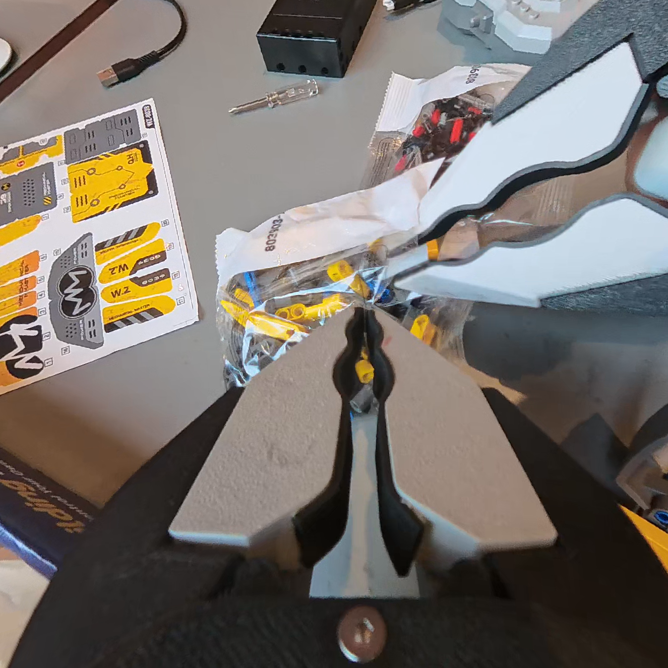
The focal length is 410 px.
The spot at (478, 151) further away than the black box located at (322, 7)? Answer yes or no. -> no
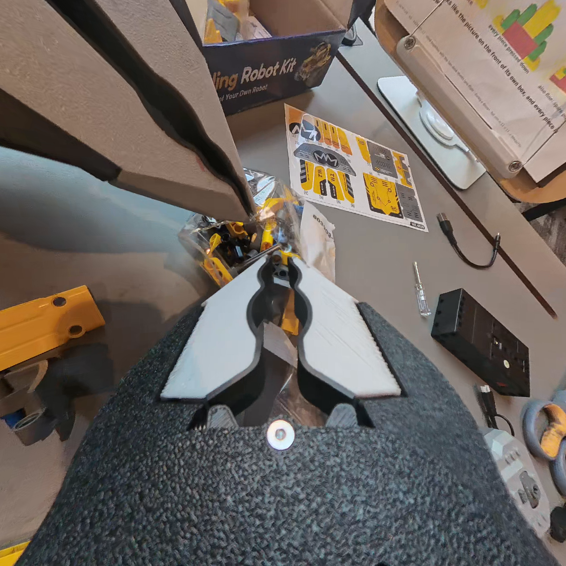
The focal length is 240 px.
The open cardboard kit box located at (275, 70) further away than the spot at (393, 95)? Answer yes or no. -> no
